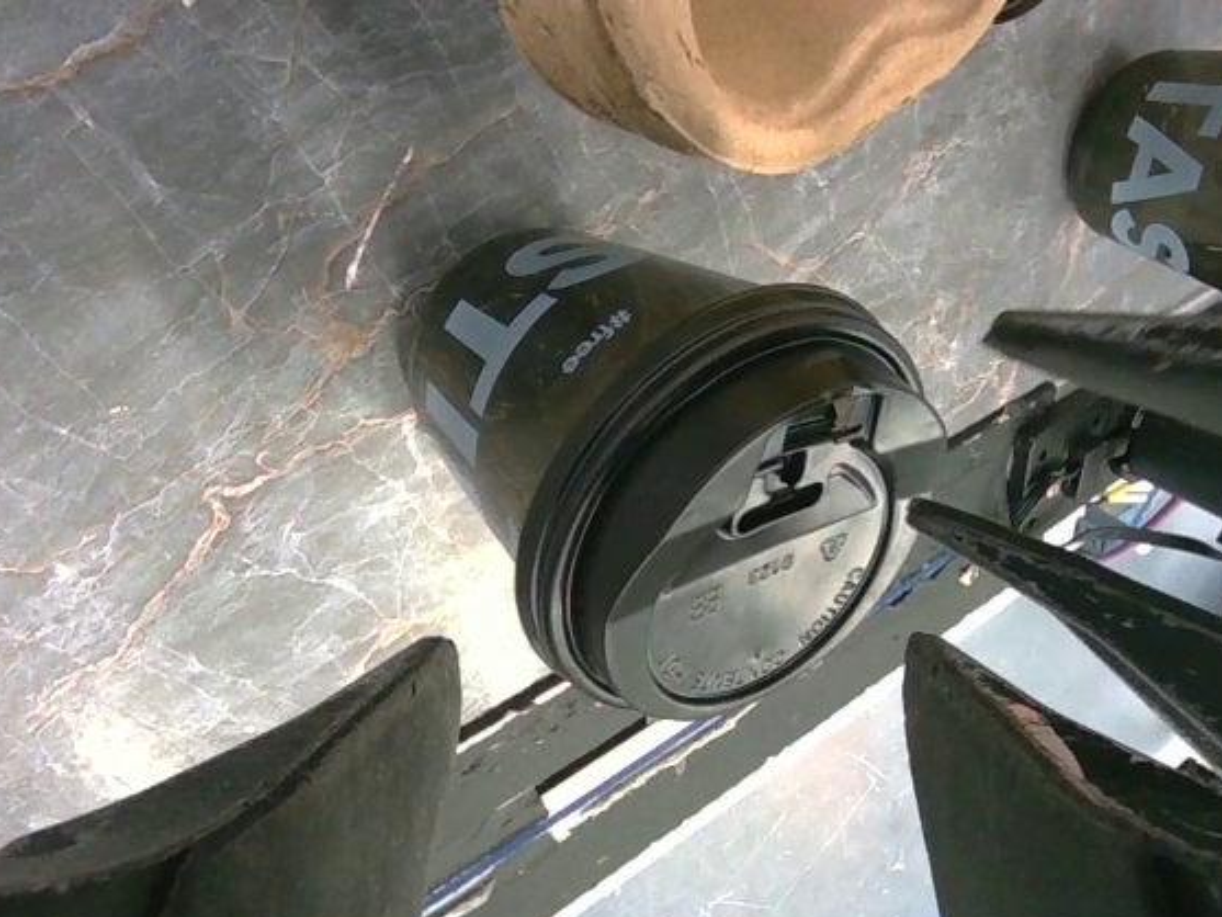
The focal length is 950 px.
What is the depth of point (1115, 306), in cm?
42.5
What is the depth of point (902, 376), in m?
0.17
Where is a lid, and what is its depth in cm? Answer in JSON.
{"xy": [740, 527], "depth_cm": 16.5}
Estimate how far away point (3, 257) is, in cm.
17.1
